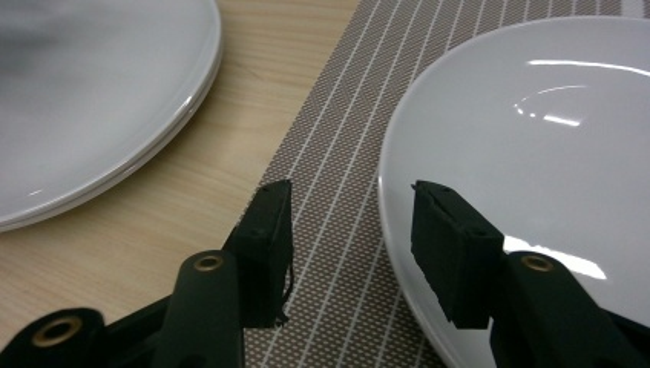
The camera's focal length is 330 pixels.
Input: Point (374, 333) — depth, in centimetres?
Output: ~12.3 cm.
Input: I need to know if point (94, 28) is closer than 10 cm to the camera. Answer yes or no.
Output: No.
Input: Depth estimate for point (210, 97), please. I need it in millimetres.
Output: ~192 mm.
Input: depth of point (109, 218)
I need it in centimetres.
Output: ~15.8 cm.
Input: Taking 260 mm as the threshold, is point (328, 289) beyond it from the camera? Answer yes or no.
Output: No.
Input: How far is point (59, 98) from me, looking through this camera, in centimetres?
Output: ~19.7 cm.
